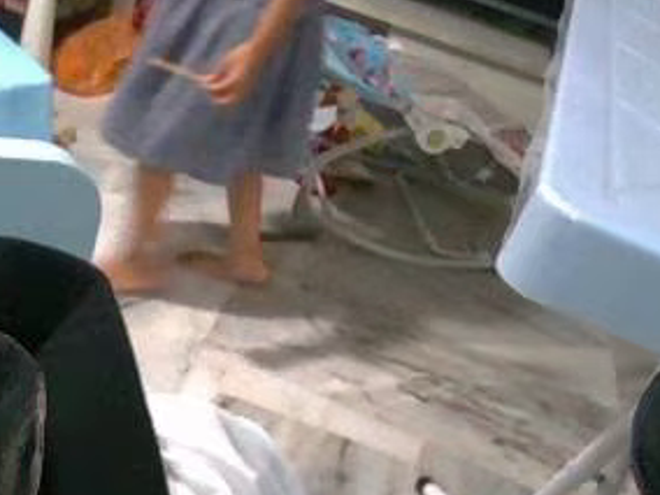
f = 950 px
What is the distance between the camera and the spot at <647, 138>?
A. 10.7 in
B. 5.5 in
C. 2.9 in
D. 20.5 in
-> D.
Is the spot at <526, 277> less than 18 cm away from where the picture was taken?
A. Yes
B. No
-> B.
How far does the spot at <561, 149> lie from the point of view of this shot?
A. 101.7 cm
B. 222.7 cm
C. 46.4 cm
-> C.
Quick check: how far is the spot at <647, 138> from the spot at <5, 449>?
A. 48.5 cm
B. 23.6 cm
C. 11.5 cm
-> A.
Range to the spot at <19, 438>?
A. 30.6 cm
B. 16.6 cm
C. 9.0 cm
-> C.
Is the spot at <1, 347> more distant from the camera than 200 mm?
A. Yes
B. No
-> B.
